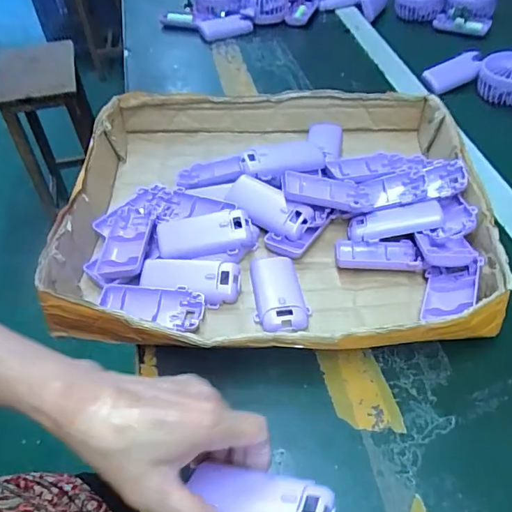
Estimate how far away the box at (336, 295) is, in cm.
47.9
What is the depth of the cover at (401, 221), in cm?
47.4
